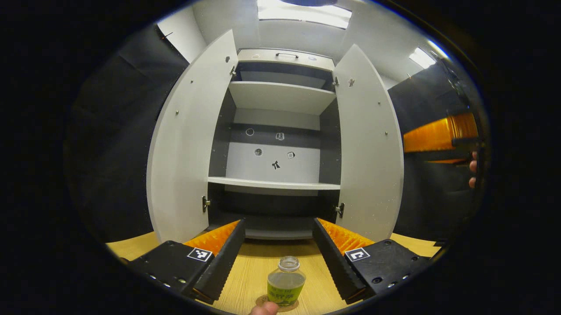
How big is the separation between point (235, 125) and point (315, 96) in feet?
1.405

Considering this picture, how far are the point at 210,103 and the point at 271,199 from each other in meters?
0.538

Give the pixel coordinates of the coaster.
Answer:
(287, 308)

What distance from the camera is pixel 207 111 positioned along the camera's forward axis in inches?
13.38

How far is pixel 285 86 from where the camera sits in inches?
19.95

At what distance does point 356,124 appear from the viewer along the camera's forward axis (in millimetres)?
380

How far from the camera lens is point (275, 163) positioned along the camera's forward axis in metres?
0.695

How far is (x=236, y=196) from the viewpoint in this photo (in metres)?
0.637

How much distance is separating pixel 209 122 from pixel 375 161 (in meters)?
0.472

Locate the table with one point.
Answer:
[259, 267]

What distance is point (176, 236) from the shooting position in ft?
0.610

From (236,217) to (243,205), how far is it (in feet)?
0.329

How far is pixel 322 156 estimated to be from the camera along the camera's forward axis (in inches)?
26.94

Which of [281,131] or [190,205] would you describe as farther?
[281,131]

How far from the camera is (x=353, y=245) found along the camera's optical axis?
0.081 m

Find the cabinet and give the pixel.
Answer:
[280, 144]

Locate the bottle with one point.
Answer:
[286,281]

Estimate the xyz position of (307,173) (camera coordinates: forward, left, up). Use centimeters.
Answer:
(71.0, -14.4, -8.4)

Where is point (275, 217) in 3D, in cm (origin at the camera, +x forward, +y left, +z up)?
(60.9, 2.0, -31.1)

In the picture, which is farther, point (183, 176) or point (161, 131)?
point (183, 176)

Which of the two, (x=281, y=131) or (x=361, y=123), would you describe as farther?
(x=281, y=131)
